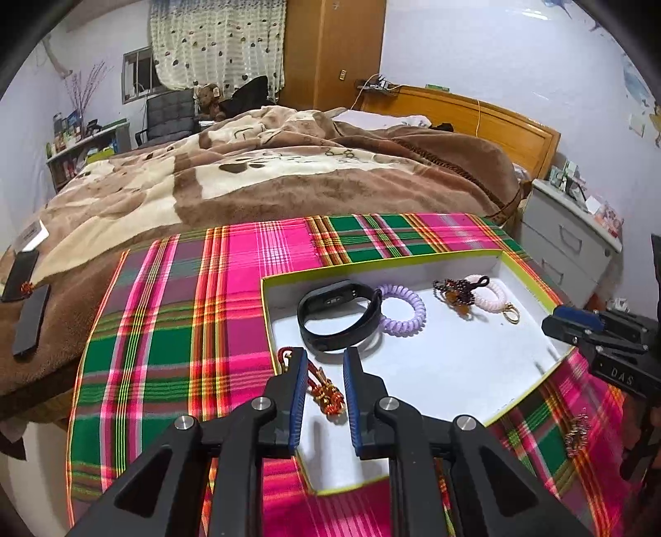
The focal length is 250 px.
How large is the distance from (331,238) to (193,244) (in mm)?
164

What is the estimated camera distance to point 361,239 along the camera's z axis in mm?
294

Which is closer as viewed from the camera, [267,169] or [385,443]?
[385,443]

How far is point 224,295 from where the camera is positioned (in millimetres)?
212

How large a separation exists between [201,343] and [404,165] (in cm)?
85.6

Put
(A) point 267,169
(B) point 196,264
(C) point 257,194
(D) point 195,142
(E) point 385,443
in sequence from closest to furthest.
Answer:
(E) point 385,443 → (B) point 196,264 → (C) point 257,194 → (A) point 267,169 → (D) point 195,142

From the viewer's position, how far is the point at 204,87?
1.475 meters

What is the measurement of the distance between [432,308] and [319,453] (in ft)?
0.514

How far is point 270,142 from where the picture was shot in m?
0.825

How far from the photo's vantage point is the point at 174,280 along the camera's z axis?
22.1 cm

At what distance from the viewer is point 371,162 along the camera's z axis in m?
0.774

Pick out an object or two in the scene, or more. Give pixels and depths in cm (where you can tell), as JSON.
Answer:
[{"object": "lilac coil bracelet", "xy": [403, 310]}, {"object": "black band", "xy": [339, 316]}, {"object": "dark beaded bracelet", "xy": [457, 291]}, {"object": "plaid cloth", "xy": [174, 331], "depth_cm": 17.8}, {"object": "bed", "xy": [289, 178], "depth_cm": 56.0}]

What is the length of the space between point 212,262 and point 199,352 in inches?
4.35

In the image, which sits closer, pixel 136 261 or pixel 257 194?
pixel 136 261

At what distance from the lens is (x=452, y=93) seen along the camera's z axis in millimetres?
1011

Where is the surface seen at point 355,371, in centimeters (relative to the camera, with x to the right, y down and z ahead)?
(1.1, 3.4, 9.8)

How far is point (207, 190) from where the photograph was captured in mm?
516

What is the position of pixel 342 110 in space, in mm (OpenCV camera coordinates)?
(109, -1286, 1505)
